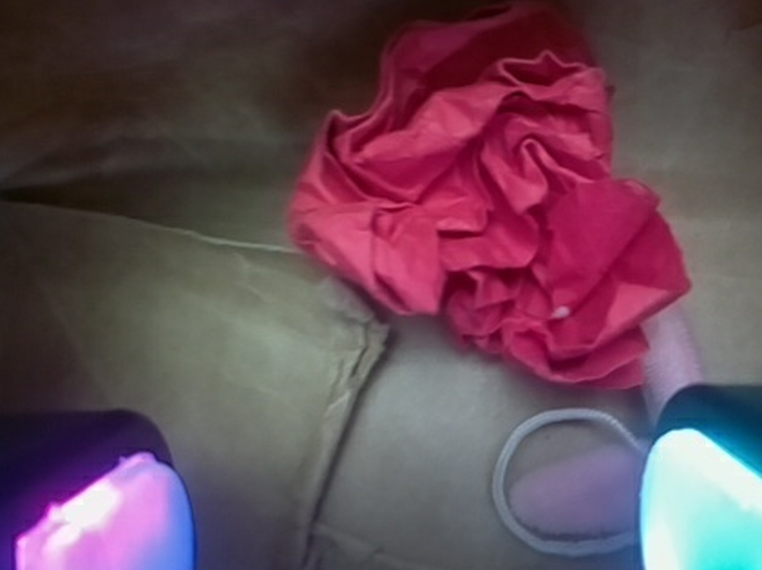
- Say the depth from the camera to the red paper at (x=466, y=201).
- about 3.9 inches
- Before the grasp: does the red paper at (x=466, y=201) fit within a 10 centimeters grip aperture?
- yes
